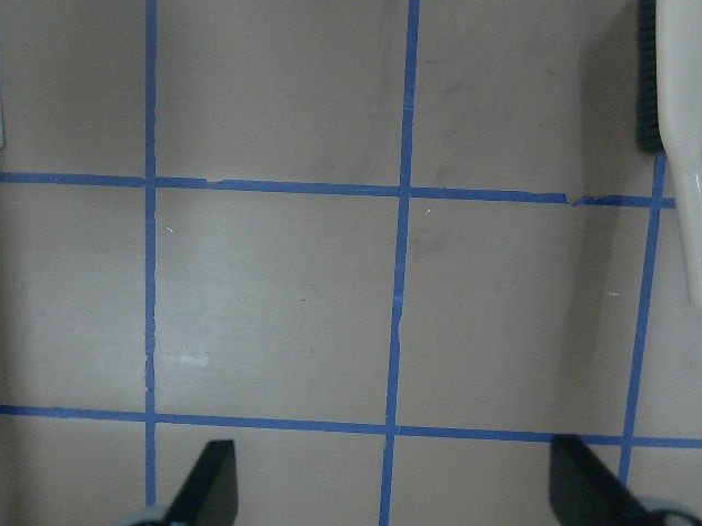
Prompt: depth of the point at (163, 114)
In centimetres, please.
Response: Roughly 48.6 centimeters.

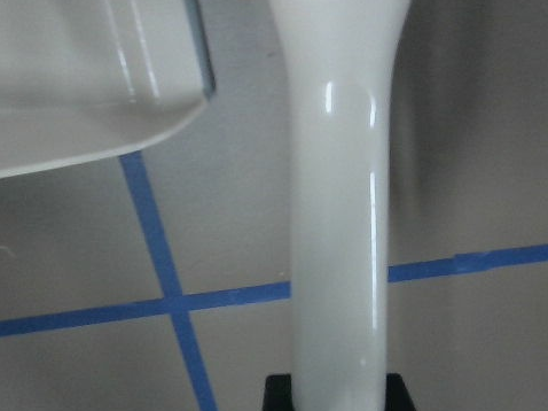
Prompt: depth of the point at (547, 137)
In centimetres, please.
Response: Roughly 21.7 centimeters.

